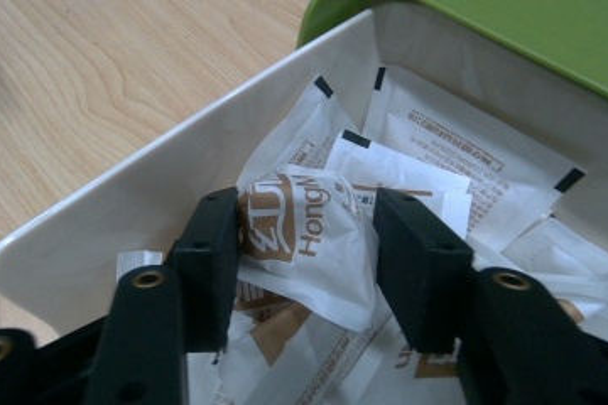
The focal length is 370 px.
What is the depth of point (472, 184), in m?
0.125
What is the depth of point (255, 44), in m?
0.281
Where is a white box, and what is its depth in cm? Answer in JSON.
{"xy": [49, 265], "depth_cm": 8.2}
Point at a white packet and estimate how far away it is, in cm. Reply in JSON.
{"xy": [426, 122], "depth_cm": 12.9}
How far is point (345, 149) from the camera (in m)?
0.120
